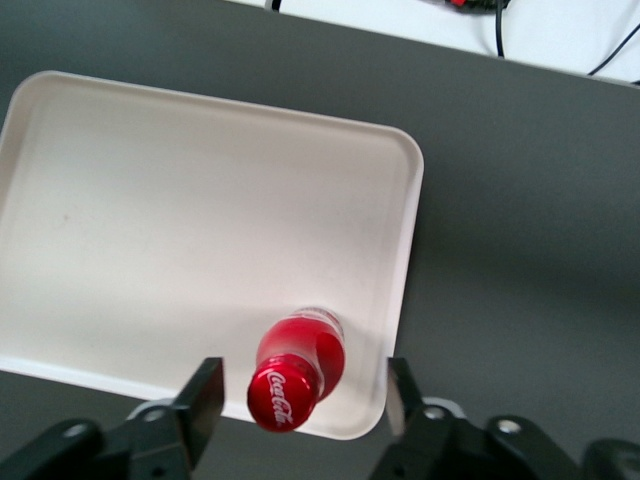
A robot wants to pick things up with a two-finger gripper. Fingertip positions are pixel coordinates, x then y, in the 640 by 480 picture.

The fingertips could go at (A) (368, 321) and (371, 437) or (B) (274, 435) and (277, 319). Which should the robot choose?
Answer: B

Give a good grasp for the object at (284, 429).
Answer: [[238, 347], [344, 381]]

